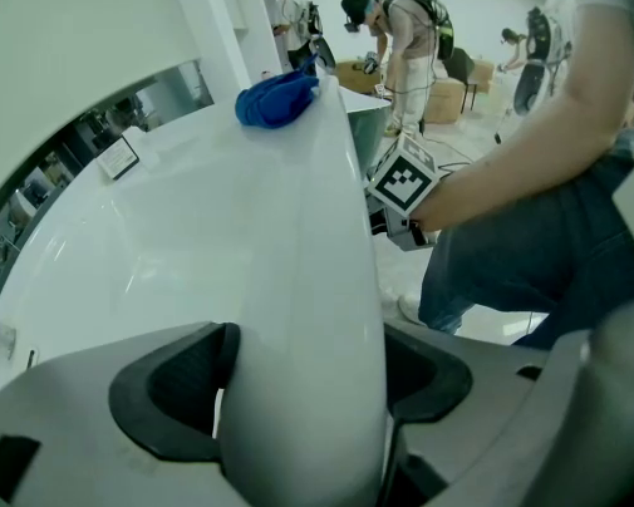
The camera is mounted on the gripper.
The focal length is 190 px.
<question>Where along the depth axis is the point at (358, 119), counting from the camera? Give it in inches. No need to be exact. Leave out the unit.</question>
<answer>18</answer>
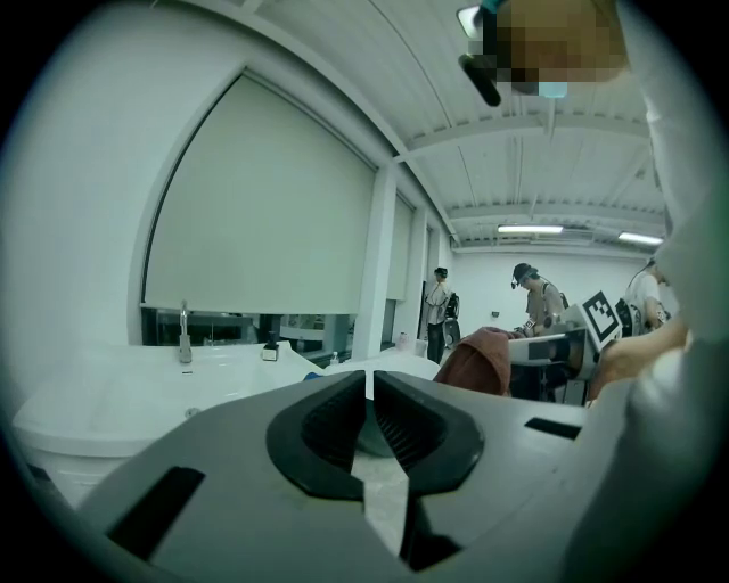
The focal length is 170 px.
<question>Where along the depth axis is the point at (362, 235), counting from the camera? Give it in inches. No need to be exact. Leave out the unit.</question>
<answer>63</answer>
